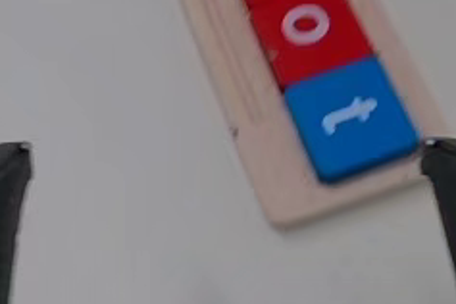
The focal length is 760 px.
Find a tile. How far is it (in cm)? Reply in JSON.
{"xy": [351, 120], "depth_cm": 23.1}
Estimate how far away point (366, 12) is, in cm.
25.5
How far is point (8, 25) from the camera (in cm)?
27.7
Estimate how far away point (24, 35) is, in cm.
27.4
